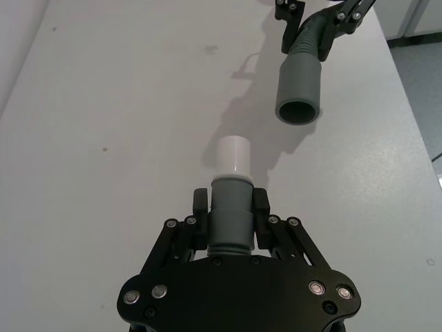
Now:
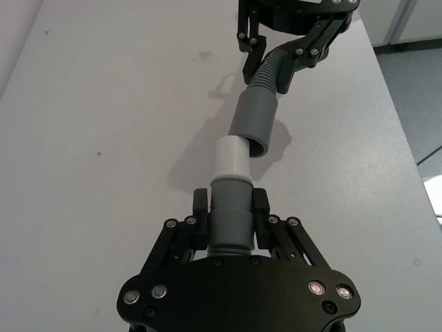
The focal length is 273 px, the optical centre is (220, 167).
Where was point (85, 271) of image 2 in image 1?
[91, 266]
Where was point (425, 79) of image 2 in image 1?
[441, 73]
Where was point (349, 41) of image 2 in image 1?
[361, 32]
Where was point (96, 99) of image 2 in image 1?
[103, 95]
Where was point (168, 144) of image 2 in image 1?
[174, 139]
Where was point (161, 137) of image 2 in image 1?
[167, 132]
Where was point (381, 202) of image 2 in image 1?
[393, 199]
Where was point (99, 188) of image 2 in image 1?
[105, 183]
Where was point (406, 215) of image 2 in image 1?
[419, 213]
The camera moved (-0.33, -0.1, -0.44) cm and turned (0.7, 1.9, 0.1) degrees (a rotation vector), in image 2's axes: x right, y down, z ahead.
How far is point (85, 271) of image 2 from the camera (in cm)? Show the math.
In image 1: (91, 266)
Lens distortion: small
Without the rotation = (91, 266) rotated by (-0.7, -1.9, -0.1) degrees = (79, 272)
Parallax in x = 79 - 85 = -6 px, too small to triangulate
Depth ≈ 23.7 cm
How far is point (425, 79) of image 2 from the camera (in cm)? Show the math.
In image 1: (441, 73)
Lens distortion: small
Without the rotation = (441, 73) rotated by (-0.7, -1.9, -0.1) degrees = (425, 79)
Parallax in x = 425 - 425 = 0 px, too small to triangulate
Depth ≈ 117.9 cm
